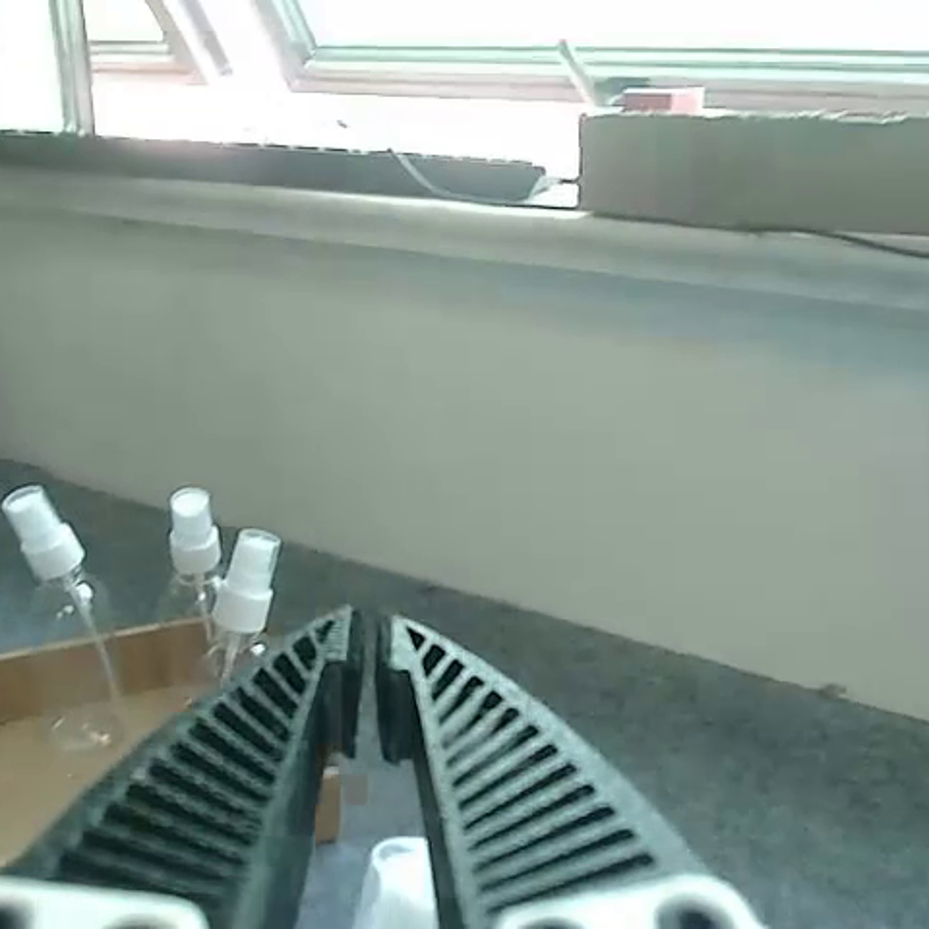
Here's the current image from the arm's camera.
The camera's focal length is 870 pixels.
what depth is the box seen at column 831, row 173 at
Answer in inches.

15.4 in.

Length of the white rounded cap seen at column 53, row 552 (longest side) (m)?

0.044 m.

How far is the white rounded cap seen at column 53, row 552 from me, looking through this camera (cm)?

40.3 cm.

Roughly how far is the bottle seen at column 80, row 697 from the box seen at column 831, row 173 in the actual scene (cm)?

44.2 cm.

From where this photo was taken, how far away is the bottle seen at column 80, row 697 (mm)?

451 mm.

